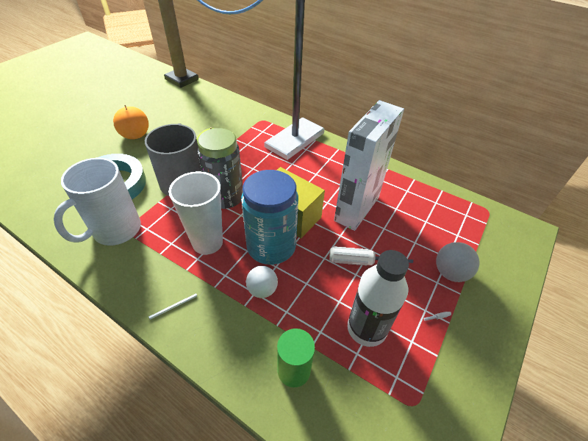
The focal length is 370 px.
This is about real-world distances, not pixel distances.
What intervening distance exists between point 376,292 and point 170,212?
0.375 meters

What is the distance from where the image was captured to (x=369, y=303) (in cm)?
39.8

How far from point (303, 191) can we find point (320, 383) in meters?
0.267

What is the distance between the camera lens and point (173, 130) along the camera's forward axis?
0.617 m

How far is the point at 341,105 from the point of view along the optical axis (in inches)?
38.49

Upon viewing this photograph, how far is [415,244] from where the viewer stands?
1.895ft

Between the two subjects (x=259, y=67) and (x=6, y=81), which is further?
(x=259, y=67)

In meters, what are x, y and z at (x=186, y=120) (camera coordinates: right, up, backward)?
(-0.228, 0.211, -0.780)

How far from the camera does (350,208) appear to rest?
22.15 inches

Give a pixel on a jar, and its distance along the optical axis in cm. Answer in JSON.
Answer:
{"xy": [270, 216], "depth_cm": 46.2}

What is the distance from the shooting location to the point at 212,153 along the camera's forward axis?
1.725ft

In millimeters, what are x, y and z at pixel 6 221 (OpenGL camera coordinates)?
(-456, -2, -585)

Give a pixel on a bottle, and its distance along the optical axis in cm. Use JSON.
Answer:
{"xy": [378, 299], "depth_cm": 38.7}

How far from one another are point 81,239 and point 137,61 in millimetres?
614

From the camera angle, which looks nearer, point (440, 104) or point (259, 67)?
point (440, 104)

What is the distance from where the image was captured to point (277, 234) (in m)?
0.487

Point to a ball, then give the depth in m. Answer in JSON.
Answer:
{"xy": [262, 281], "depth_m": 0.478}

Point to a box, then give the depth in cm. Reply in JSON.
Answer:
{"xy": [366, 162], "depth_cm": 49.0}

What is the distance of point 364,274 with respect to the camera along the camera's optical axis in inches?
16.14

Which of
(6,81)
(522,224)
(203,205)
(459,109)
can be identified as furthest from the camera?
(6,81)

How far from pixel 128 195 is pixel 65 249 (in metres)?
0.128
